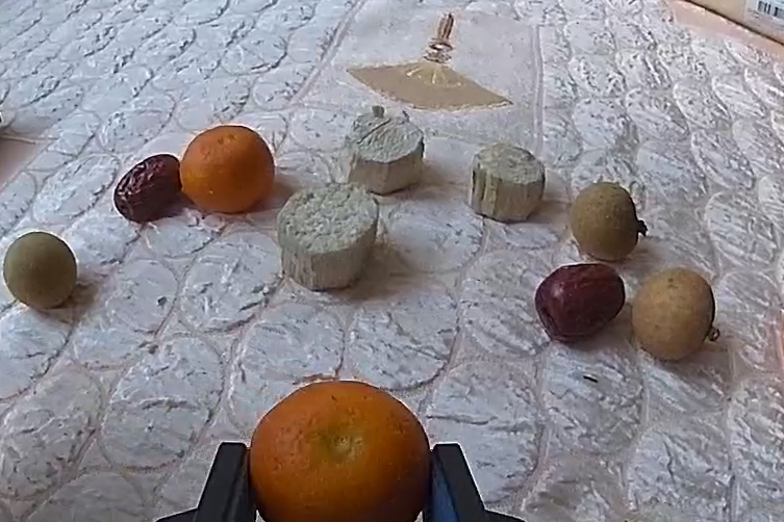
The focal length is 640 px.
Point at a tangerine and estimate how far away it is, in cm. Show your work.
Pixel: (338, 468)
Opposite edges: (249, 469), (429, 469)
Size in pixels = 429 − 249 = 180 px
True size ≈ 3.1 cm
Depth = focal length × true size ÷ size in pixels = 640 × 3.1 ÷ 180 = 11.0 cm
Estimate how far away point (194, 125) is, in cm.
26.4
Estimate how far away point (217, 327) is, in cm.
18.9
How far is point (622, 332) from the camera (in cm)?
18.1
